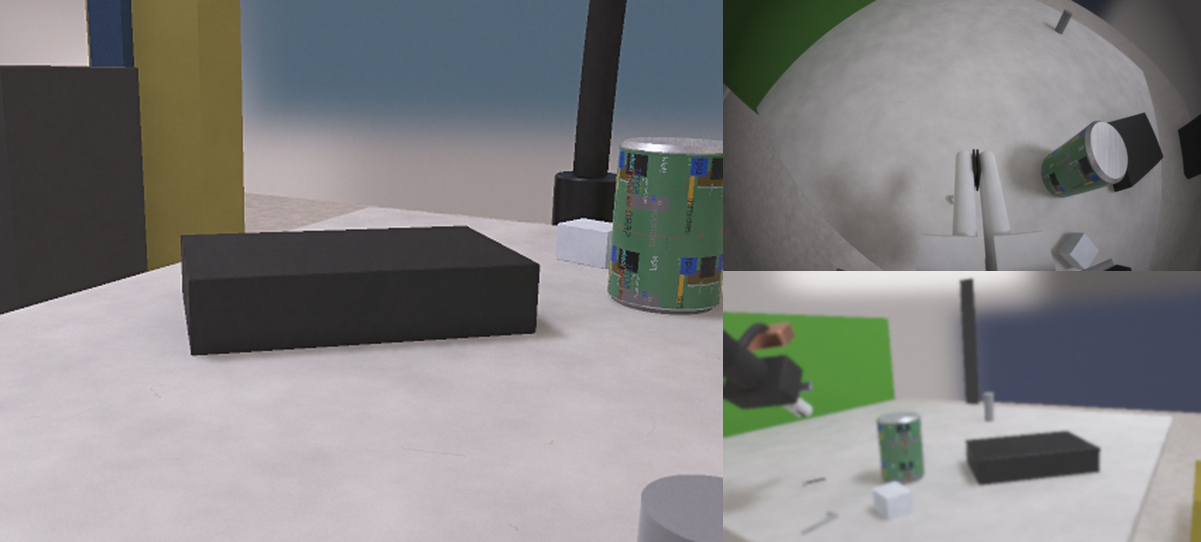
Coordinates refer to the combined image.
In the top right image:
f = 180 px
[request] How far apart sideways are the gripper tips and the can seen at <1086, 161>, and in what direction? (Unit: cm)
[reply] Roughly 11.6 cm to the right.
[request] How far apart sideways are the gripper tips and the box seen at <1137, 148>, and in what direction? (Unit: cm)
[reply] Roughly 33.5 cm to the right.
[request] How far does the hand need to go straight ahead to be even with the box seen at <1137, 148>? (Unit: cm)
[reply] About 9.3 cm along the axis.
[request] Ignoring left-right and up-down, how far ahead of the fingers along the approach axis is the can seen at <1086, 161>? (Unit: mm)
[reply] 22 mm along the approach axis.
